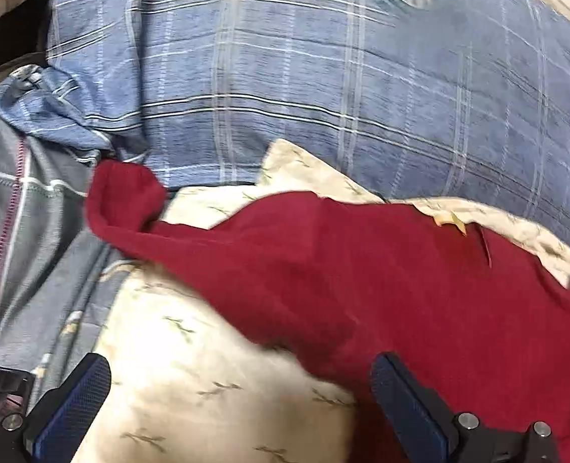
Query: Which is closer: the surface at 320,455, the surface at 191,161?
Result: surface at 320,455
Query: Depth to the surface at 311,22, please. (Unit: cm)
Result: 31.0
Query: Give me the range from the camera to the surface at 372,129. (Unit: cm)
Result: 34.0
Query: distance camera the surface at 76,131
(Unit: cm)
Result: 28.8
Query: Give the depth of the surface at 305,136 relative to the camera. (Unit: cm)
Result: 34.3
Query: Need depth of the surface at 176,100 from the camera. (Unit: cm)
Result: 33.2
